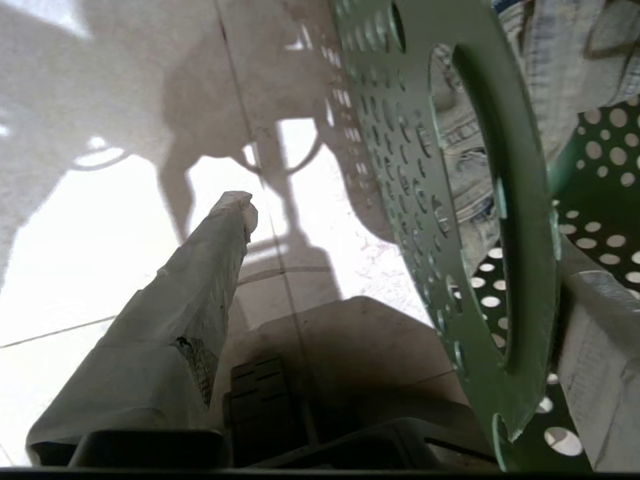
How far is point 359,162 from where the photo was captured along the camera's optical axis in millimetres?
464

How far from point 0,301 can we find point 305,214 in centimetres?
30.3

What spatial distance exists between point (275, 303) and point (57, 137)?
26.7 centimetres

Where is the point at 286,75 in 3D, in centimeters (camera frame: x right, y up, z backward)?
(-3.2, 16.0, -42.5)

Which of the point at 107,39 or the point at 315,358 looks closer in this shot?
the point at 107,39

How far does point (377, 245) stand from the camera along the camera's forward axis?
0.505 meters

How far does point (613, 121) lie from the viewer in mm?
323

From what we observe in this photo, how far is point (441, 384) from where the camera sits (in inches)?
23.03

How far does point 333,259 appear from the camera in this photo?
0.503 metres

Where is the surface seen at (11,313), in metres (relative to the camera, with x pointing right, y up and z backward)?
(-0.295, -0.071, -0.427)

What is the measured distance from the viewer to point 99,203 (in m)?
0.421

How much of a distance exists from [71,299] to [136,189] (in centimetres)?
12.8

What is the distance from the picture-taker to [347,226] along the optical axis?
49.0 centimetres

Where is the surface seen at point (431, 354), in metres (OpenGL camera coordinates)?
(0.150, -0.154, -0.573)

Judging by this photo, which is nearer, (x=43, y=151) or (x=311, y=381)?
(x=43, y=151)

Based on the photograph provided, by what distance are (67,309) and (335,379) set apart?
1.025 ft

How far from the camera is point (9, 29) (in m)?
0.365

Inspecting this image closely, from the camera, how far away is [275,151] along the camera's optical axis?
1.465ft

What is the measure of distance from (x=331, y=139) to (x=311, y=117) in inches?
1.21

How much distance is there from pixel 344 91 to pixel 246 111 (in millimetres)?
99
